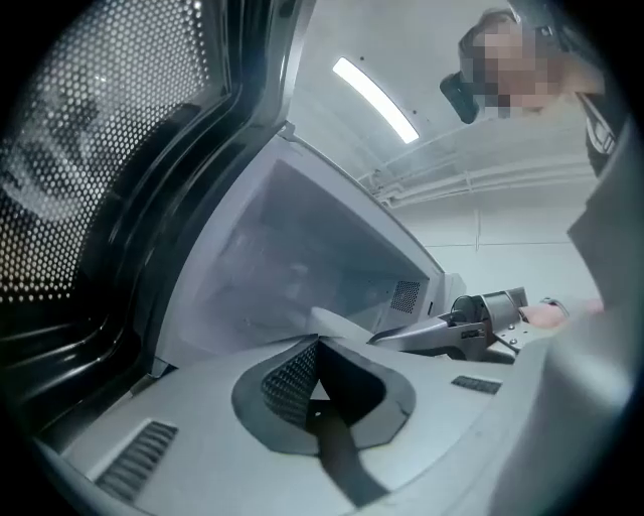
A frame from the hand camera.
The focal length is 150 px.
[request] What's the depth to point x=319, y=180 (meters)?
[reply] About 0.14m.
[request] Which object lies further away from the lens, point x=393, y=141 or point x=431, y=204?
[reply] Point x=431, y=204.
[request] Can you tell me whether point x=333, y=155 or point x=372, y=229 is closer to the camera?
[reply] Point x=372, y=229.
